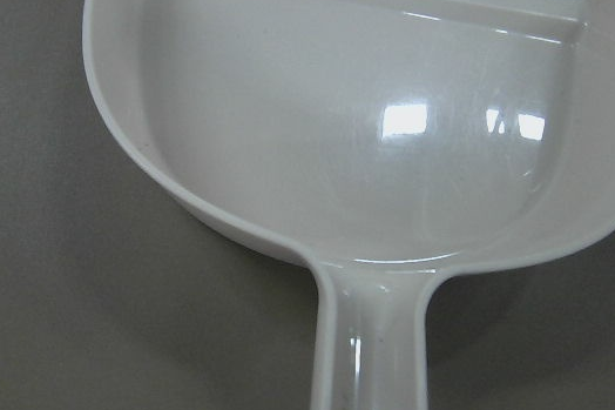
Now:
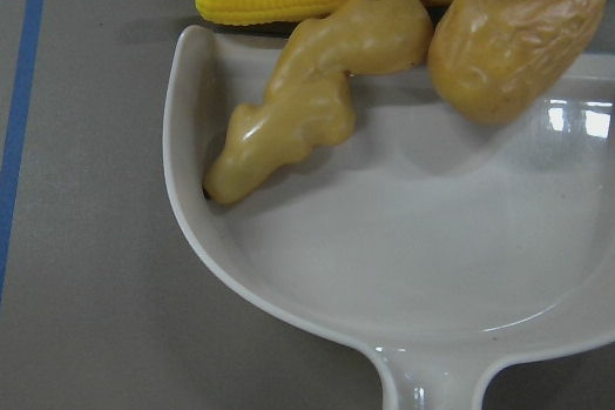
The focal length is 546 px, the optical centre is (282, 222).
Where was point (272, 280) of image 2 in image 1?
[199, 195]
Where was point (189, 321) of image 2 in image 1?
[101, 235]
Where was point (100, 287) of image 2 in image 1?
out of view
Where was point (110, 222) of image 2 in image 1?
[14, 120]
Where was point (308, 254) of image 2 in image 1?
[240, 170]
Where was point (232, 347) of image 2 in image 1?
[150, 265]
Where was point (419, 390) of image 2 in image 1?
[355, 303]
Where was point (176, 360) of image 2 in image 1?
[83, 277]
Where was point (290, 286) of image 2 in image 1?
[218, 202]
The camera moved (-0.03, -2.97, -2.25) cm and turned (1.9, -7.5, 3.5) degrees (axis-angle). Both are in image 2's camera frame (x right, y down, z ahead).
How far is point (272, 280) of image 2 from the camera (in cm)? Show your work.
In image 1: (199, 195)
Lens distortion: small
Without the rotation = (199, 195) rotated by (-1.9, 7.5, -3.5) degrees = (270, 216)
Disparity in y = 216 − 280 = -64 px
Pixels from centre = 216 − 222 = -6 px
Depth = (focal length × move down − pixels from centre × move ahead) / disparity = (546 × (-2.97) − (-6) × (-2.25)) / (-64) = (-1621.62 − 13.5) / (-64) = -1635.12 / (-64) = 25.5 cm
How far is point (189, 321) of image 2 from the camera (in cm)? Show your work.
In image 1: (101, 235)
Lens distortion: small
Without the rotation = (101, 235) rotated by (-1.9, 7.5, -3.5) degrees = (179, 261)
Disparity in y = 261 − 321 = -60 px
Pixels from centre = 261 − 222 = 39 px
Depth = (focal length × move down − pixels from centre × move ahead) / disparity = (546 × (-2.97) − 39 × (-2.25)) / (-60) = (-1621.62 − (-87.75)) / (-60) = -1533.87 / (-60) = 25.6 cm
